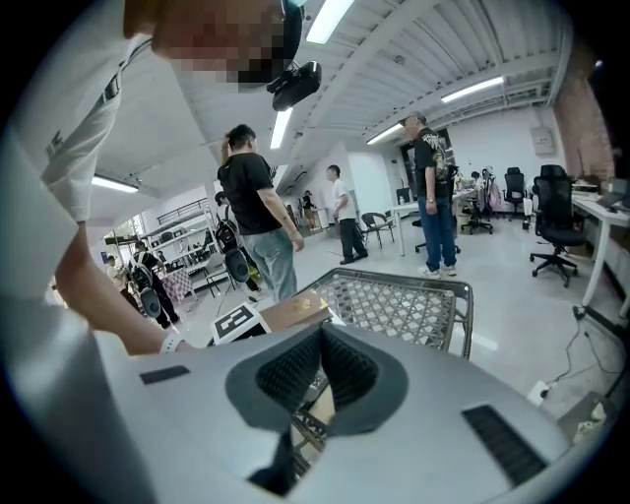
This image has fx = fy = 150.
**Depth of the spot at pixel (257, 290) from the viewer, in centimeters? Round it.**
approximately 235 centimeters

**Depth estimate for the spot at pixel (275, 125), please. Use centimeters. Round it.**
approximately 179 centimeters

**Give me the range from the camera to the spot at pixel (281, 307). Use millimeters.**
approximately 473 millimeters

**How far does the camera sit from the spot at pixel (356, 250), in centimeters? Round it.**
approximately 257 centimeters

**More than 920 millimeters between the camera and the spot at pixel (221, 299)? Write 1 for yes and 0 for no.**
1

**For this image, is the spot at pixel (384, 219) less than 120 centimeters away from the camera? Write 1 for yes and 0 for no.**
0

